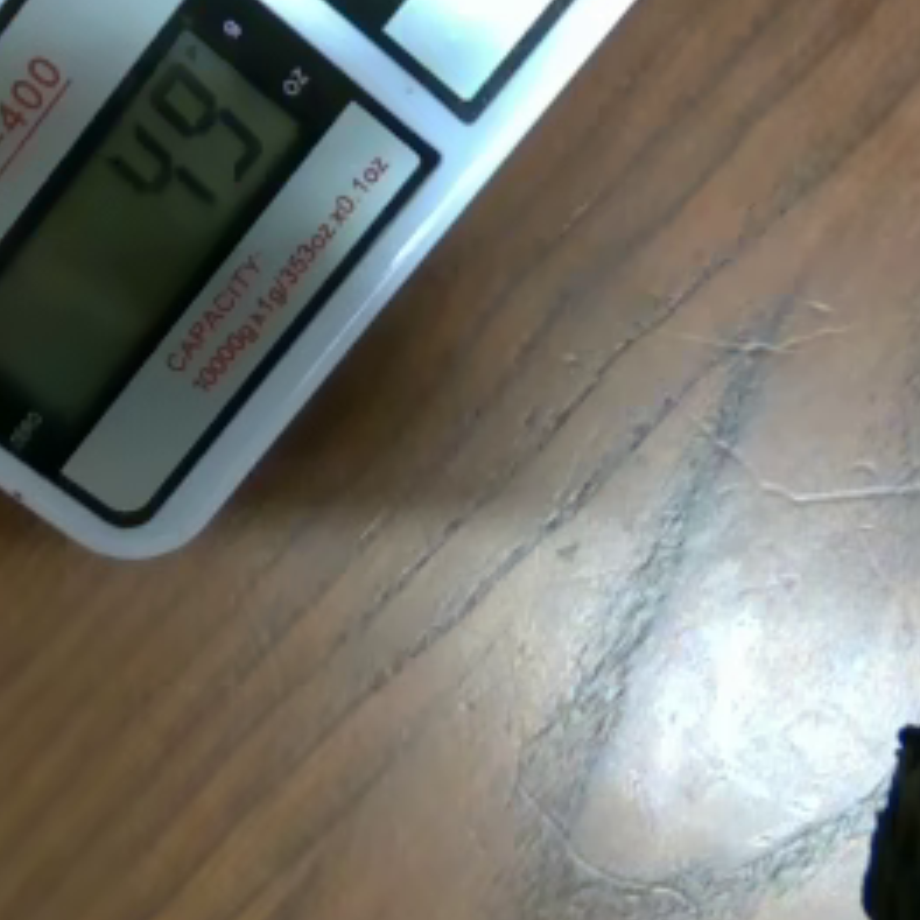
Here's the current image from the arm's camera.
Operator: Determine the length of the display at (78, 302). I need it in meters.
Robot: 0.052 m
